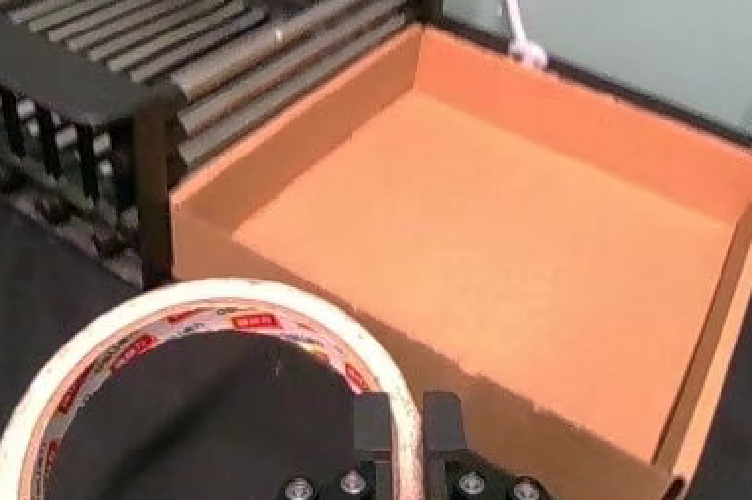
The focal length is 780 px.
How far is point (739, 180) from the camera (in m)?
0.370
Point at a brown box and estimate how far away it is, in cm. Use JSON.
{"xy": [546, 245], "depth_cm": 35.2}
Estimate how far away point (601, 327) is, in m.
0.313
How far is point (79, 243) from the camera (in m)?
0.315
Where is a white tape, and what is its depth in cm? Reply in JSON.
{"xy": [223, 304], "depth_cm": 19.1}
